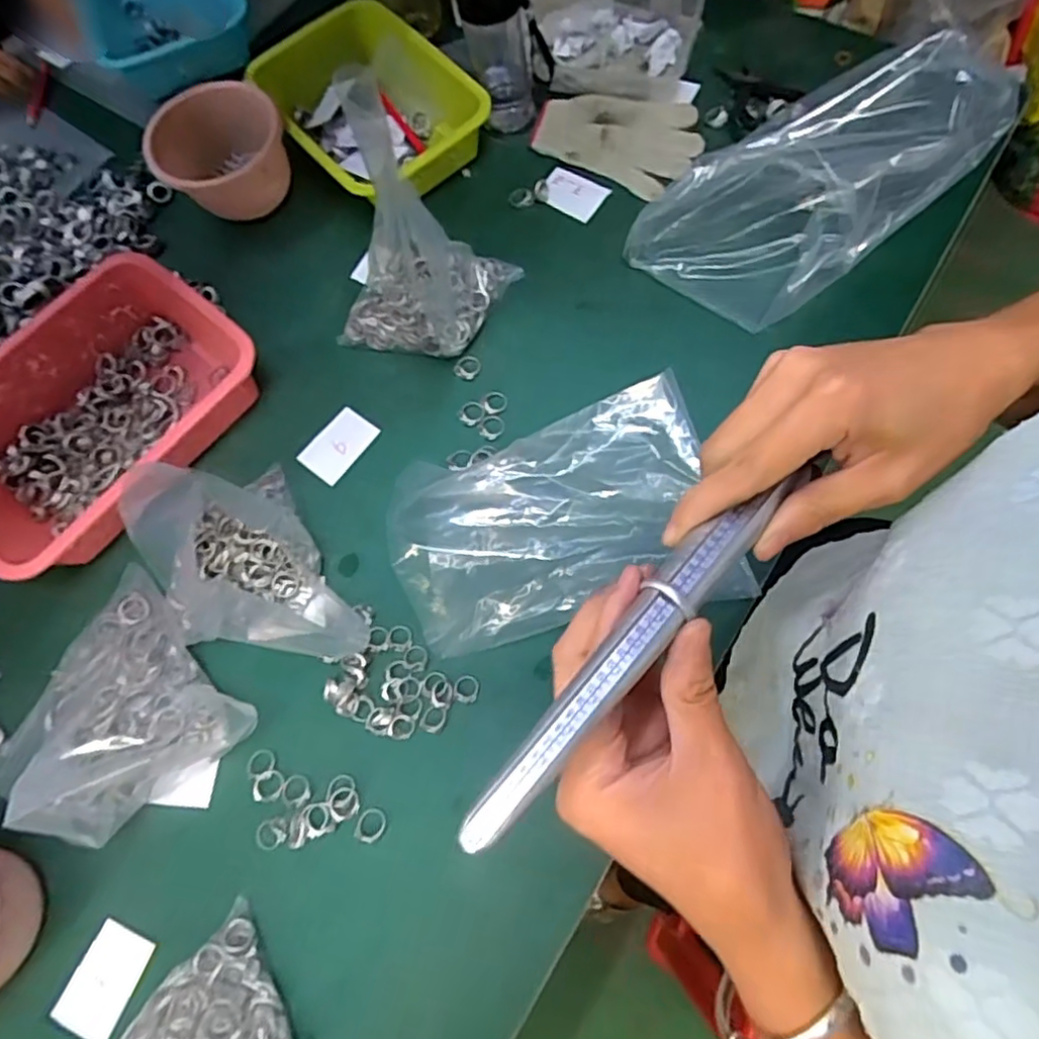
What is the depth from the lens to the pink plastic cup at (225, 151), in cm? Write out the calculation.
Edges: (142, 154), (288, 154)
Real size across the line of sight: about 17.1 cm
Size in the image = 288 - 142 = 146 px
Focal length: about 660 px
Depth = focal length * real size / size in the image = 660 * 17.1 / 146 = 77.3 cm
